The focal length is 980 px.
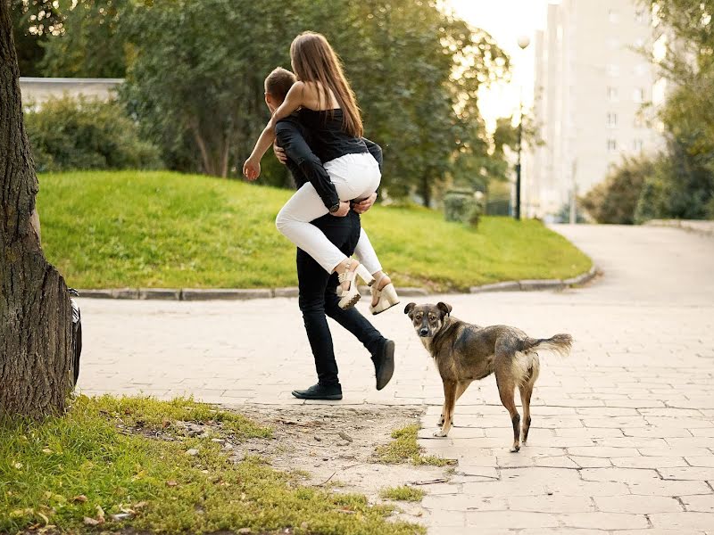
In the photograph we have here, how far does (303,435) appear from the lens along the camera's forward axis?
5.87 m

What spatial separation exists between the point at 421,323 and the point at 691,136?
34311 mm

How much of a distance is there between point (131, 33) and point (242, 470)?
22845mm

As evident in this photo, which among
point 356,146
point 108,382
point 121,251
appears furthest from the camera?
point 121,251

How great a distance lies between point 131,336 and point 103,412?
4378 mm

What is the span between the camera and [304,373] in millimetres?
8120

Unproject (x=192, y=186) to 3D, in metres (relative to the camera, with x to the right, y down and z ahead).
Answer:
(-3.14, -1.54, 18.69)

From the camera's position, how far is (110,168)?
74.6ft

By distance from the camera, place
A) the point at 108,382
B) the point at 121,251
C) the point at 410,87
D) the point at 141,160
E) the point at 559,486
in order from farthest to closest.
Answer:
the point at 410,87 > the point at 141,160 > the point at 121,251 > the point at 108,382 > the point at 559,486

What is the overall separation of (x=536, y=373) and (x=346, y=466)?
3.95 feet

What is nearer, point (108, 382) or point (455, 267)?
point (108, 382)

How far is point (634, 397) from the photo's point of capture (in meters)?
7.11

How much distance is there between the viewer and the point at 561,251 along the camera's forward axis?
22.0 meters

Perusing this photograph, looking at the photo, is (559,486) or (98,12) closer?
(559,486)

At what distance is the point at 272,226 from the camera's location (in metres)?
17.2

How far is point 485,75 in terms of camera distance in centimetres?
3612

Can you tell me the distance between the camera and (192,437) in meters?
5.59

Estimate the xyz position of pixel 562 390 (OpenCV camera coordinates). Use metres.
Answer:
(1.55, 0.93, 7.39)

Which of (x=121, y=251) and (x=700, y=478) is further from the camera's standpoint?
(x=121, y=251)

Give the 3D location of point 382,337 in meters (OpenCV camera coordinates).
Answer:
(0.17, 0.47, 6.57)

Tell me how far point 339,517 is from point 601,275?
15.6 meters

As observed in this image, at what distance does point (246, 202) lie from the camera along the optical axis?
18374 millimetres

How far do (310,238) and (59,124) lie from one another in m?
17.0
